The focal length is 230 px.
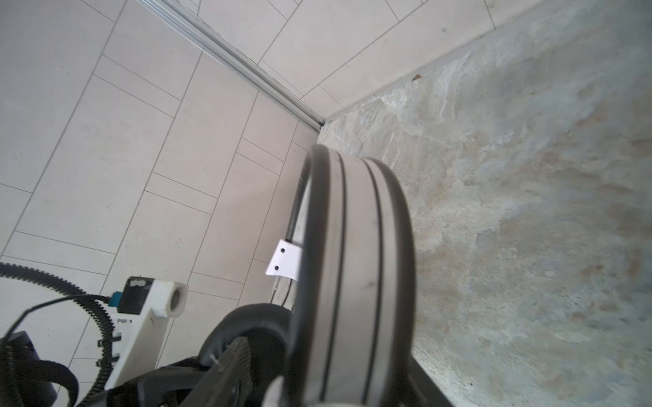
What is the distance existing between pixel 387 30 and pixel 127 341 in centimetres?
50.3

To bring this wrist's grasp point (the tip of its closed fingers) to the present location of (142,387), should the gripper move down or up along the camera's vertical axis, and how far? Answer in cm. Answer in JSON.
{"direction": "down", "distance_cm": 6.9}

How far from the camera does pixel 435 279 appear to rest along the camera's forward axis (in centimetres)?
25.7

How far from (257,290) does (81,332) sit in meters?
0.318

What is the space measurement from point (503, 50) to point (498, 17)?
6.7 centimetres

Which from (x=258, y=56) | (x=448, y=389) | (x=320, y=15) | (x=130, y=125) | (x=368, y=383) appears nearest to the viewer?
(x=368, y=383)

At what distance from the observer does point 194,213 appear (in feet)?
1.628

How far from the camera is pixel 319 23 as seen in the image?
395mm

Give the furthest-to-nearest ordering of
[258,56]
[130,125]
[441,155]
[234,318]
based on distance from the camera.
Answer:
[258,56], [130,125], [441,155], [234,318]

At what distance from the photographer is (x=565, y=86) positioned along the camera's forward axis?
22.2cm

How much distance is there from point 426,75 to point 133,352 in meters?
0.491

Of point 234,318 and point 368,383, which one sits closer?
point 368,383

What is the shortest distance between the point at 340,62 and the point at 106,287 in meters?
0.593

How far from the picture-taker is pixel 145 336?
0.658 feet

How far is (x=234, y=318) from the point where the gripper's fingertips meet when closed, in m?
0.122

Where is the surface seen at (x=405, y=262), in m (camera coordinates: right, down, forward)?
(0.026, 0.012, 0.066)

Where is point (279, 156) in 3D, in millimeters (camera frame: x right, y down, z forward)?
(-93, -152, 601)

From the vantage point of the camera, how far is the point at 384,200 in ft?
0.243

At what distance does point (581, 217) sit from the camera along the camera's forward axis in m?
0.185

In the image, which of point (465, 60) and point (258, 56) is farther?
point (258, 56)

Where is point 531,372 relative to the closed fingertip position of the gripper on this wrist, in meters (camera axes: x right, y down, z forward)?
(0.172, 0.061, 0.084)

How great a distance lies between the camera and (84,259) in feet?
1.316

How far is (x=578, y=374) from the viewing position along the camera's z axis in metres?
0.161

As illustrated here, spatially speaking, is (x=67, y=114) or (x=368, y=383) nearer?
(x=368, y=383)

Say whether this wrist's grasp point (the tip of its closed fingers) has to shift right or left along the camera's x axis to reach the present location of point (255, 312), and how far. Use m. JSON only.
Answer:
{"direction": "left", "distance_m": 0.048}

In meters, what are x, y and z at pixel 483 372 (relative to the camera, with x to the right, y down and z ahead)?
(0.149, 0.126, 0.200)

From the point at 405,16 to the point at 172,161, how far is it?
0.482 metres
